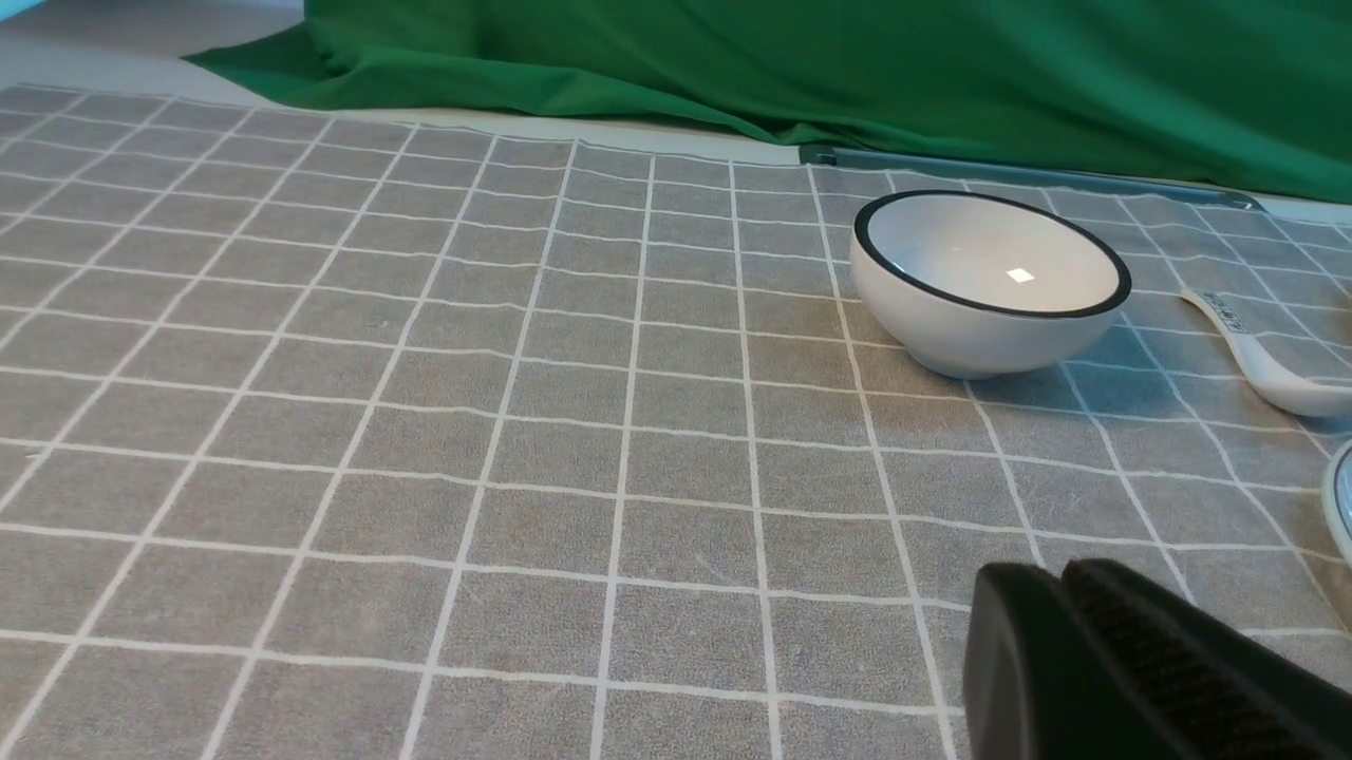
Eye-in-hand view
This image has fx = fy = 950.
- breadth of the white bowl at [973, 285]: 11.1 centimeters
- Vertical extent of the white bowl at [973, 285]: 5.2 centimeters
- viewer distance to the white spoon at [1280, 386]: 42.3 centimeters
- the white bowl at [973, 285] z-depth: 43.3 centimeters
